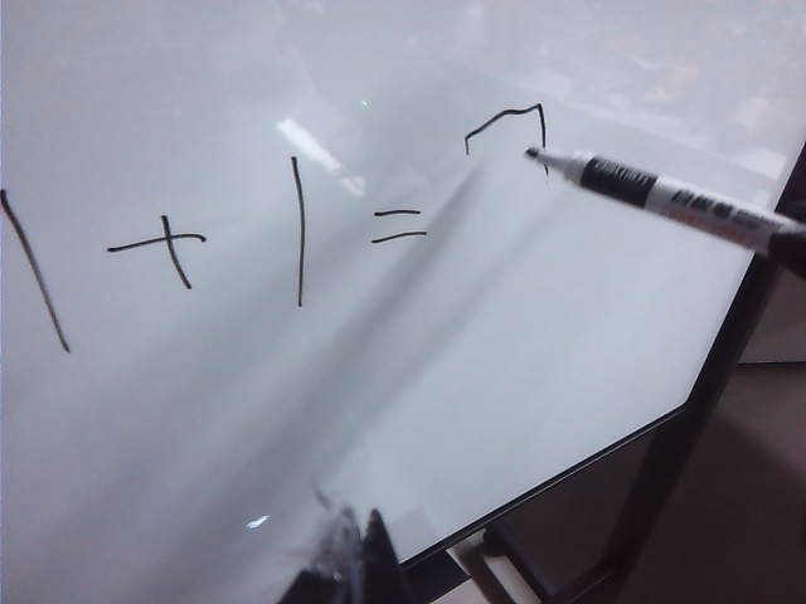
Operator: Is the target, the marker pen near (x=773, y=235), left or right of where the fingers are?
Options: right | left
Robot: right
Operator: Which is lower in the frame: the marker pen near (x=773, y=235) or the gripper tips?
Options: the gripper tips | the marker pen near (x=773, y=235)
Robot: the gripper tips
